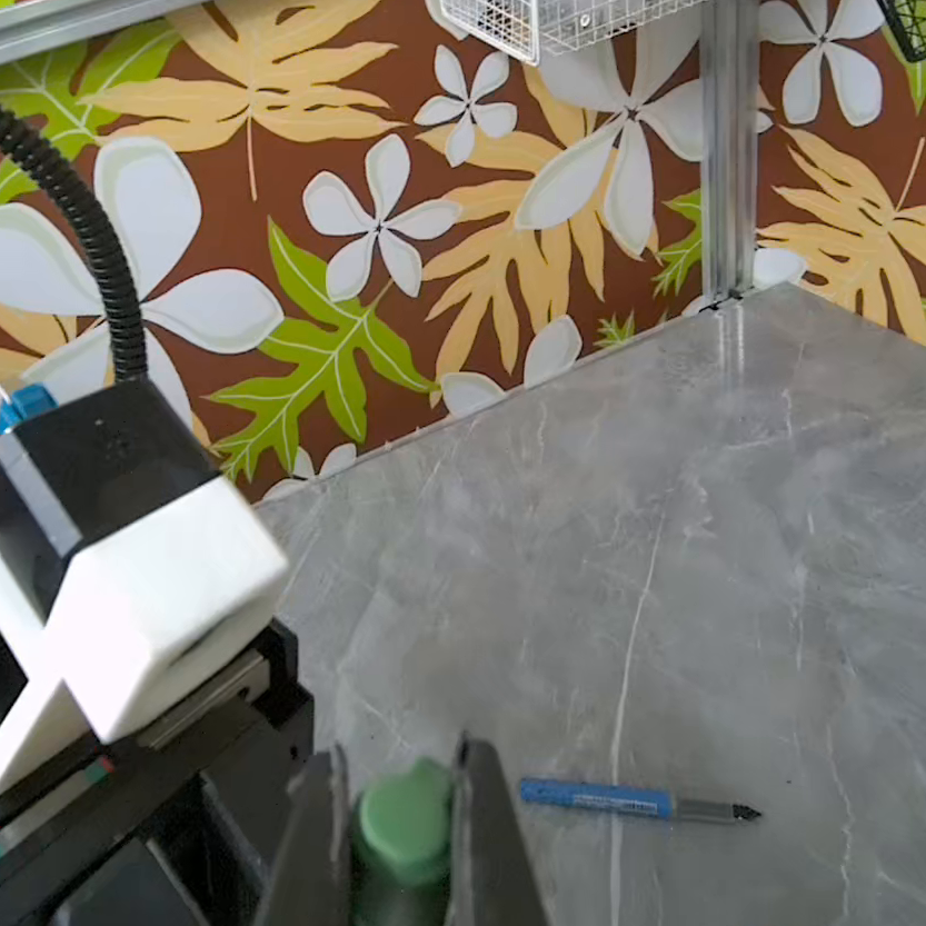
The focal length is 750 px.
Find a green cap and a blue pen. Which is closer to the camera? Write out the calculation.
Green cap: at (405, 809), depth ~ 7.9 cm
Blue pen: at (538, 792), depth ~ 41.4 cm
Compare the depths: 7.9 < 41.4
Closer to the camera: green cap
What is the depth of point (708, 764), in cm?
41.3
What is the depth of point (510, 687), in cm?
47.9
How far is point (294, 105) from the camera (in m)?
0.613
